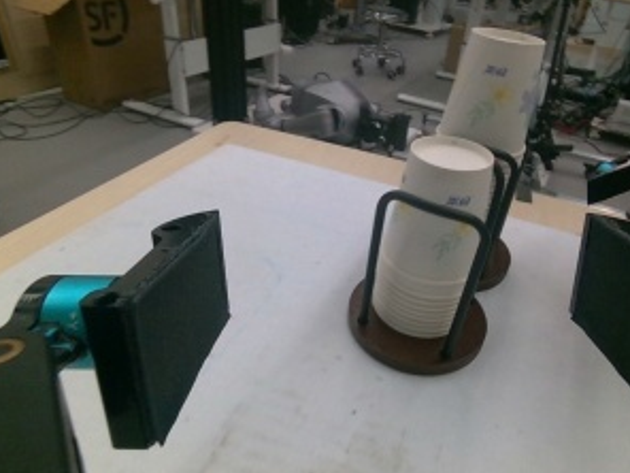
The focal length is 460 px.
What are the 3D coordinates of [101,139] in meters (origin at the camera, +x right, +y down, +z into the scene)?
(-0.920, -0.420, 2.086)

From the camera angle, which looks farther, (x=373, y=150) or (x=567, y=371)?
(x=373, y=150)

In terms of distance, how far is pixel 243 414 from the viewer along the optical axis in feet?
0.957

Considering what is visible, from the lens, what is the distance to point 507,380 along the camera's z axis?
315 mm

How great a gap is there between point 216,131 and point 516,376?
548 mm

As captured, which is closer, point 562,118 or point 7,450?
point 7,450

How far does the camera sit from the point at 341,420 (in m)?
0.288

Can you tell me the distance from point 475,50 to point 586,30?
382.4cm

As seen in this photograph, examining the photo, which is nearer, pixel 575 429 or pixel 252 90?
pixel 575 429

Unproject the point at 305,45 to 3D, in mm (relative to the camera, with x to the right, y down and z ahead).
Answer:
(-69, -1522, 3699)

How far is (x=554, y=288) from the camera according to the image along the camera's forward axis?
399mm

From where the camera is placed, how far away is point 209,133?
27.53 inches

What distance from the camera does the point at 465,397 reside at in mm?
304

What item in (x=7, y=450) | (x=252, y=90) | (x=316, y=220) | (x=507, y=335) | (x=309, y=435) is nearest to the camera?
(x=7, y=450)

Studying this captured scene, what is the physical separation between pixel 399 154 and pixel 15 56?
1.917 metres

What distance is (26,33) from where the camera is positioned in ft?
7.731

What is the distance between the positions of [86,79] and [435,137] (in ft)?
7.997

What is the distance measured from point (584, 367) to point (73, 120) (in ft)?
7.912

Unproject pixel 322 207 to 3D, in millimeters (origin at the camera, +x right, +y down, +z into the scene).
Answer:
(9, -31, 499)

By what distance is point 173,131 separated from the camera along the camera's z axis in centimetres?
219.5

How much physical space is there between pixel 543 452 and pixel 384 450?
99 mm

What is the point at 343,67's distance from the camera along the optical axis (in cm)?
325.8

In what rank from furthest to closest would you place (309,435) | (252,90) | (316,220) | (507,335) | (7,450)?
(252,90) > (316,220) > (507,335) > (309,435) > (7,450)
